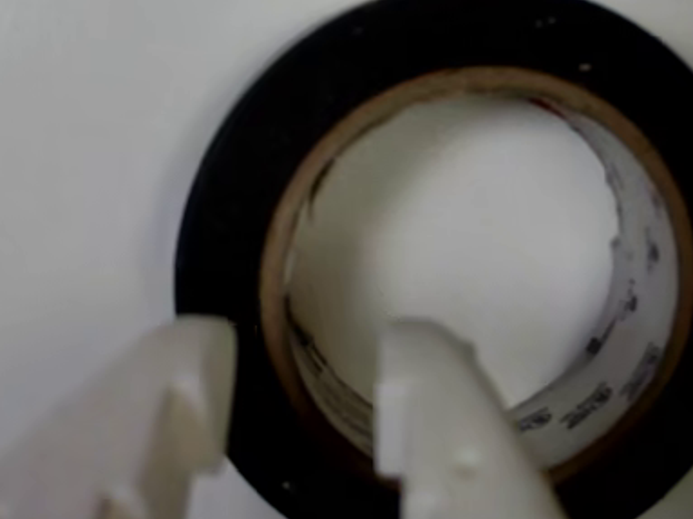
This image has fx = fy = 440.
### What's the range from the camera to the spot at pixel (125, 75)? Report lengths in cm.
10.5 centimeters

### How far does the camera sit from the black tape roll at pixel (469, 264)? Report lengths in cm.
12.3 centimeters

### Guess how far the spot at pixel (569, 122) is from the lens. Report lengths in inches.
4.6 inches

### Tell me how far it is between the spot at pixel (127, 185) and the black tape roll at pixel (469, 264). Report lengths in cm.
9.2 centimeters

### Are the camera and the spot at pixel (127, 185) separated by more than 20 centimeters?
no

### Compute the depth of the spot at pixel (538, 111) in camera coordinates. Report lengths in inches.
4.6 inches

